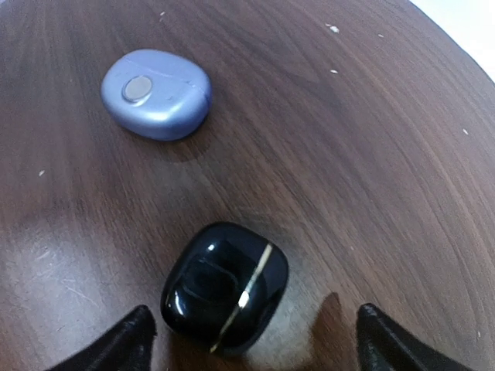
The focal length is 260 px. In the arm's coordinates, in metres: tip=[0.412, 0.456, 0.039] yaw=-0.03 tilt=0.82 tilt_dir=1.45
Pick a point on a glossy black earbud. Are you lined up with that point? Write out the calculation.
Glossy black earbud: pixel (226, 284)
Going straight down, the gripper lands at: (255, 324)
Error right in the image: about -0.012 m
Error up in the image: about 0.017 m
Image right, in the arm's axes = (cos(yaw), sin(yaw)) = (cos(-0.03), sin(-0.03)) = (1.000, -0.030)
Image up, in the arm's axes = (-sin(yaw), cos(yaw)) = (0.030, 1.000)
Move = error right * image right + error up * image up = -0.012 * (1.000, -0.030) + 0.017 * (0.030, 1.000) = (-0.011, 0.017) m
Goal = tip + move = (0.412, 0.456) + (-0.011, 0.017) = (0.401, 0.473) m
Distance to move = sqrt((-0.011)^2 + 0.017^2) = 0.02025 m
Lined up (within 0.02 m)? 0.02025 >= 0.02, so no
